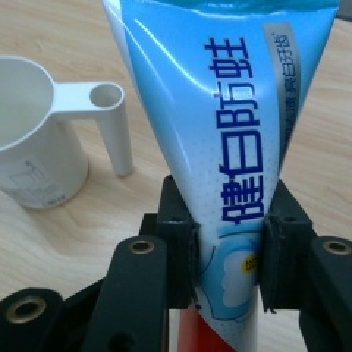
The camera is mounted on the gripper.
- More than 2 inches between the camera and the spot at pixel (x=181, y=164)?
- Yes
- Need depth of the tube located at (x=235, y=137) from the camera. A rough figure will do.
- 3 inches
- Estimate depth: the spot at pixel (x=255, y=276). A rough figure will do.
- 3 inches
